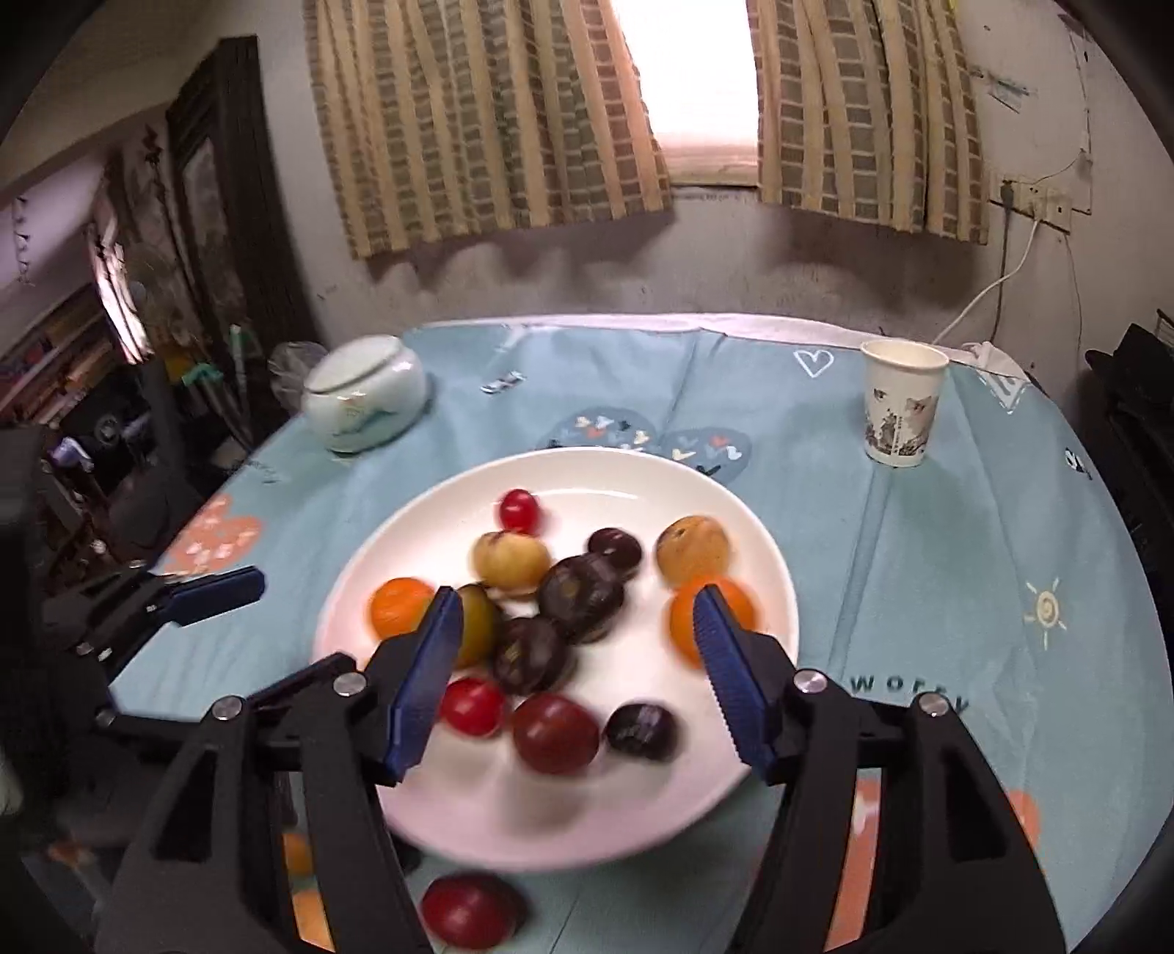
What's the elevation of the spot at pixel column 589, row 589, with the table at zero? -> 31 mm
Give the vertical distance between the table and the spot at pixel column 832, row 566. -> 0 mm
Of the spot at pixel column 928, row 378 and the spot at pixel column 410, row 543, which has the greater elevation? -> the spot at pixel column 928, row 378
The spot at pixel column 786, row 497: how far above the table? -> 0 mm
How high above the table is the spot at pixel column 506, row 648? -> 28 mm
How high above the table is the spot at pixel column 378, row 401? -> 43 mm
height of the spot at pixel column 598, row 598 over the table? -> 30 mm
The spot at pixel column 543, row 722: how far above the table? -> 41 mm
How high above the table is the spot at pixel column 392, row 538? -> 23 mm
